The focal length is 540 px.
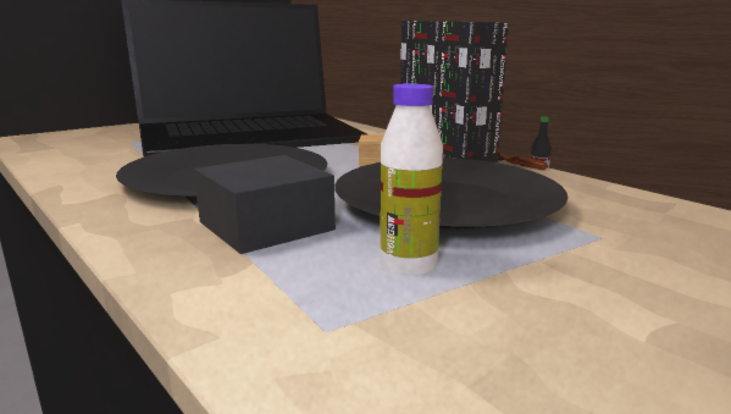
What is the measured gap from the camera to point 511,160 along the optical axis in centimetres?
76.5

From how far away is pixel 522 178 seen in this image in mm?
637

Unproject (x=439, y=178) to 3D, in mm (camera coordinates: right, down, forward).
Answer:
(59, -22, 418)

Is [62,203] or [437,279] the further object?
[62,203]

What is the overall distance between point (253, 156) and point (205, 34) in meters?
0.36

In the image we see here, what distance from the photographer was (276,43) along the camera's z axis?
1048 mm

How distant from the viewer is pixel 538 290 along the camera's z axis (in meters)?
0.41

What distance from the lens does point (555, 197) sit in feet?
1.84

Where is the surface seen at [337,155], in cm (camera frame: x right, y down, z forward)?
(-4.1, -7.7, 81.1)

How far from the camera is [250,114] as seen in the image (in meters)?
1.05

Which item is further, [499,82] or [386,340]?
[499,82]

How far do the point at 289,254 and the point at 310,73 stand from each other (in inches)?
26.83

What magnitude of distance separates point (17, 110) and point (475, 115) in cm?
75.6

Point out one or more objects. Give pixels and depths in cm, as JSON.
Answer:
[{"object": "bottle", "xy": [410, 183], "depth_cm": 40.6}, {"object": "cube", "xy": [370, 149], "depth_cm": 73.9}, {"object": "laptop", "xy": [228, 75], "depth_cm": 102.3}, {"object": "box", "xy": [265, 202], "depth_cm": 47.2}]

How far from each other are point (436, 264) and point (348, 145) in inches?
18.23

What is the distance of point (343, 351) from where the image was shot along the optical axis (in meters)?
0.33

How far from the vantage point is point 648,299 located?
0.39 m

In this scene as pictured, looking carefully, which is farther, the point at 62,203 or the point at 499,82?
the point at 499,82
